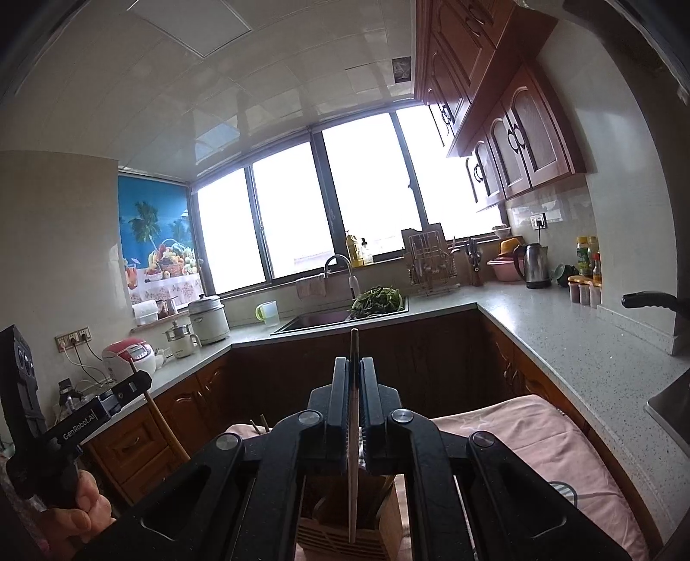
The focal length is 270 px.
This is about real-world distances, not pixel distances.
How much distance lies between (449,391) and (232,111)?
221.6 cm

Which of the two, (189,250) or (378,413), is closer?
(378,413)

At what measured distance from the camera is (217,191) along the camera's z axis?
2.204m

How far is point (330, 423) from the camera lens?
7.8 cm

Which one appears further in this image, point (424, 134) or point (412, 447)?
point (424, 134)

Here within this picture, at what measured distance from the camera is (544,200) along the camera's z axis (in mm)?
1125

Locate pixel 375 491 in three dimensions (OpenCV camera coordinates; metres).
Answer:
(0.029, 0.227, 0.247)

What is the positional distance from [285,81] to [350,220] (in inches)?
46.06

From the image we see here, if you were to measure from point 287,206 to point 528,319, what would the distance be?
195.9 centimetres

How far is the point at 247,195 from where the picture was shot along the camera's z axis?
2142 mm

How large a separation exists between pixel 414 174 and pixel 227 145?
1567mm

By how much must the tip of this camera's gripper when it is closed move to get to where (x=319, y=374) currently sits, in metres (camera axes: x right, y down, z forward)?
(-0.176, 0.400, 1.308)

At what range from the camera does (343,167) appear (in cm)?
197.1

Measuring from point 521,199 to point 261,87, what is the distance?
1.708 m

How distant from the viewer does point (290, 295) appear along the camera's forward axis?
199.2 cm

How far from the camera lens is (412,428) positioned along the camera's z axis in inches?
2.78

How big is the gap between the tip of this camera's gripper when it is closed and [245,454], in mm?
74

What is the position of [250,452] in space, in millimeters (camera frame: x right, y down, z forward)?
(-30, 46, 65)

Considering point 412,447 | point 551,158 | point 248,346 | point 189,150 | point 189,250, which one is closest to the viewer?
point 412,447

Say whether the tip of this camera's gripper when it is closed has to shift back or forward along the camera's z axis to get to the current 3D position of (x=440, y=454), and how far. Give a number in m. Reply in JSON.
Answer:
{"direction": "back", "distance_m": 0.071}

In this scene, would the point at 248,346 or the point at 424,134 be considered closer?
the point at 248,346

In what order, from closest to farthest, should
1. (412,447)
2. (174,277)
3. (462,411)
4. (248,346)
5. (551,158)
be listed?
(412,447) → (551,158) → (462,411) → (248,346) → (174,277)

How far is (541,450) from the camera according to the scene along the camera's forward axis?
0.314 meters

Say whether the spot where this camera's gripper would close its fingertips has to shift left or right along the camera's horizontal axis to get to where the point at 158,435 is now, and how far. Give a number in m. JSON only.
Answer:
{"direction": "left", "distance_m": 0.871}

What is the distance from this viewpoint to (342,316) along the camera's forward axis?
5.668 feet

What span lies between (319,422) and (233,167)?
2.596m

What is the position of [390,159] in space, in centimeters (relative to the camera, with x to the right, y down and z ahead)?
(31.4, -108.2, 188.6)
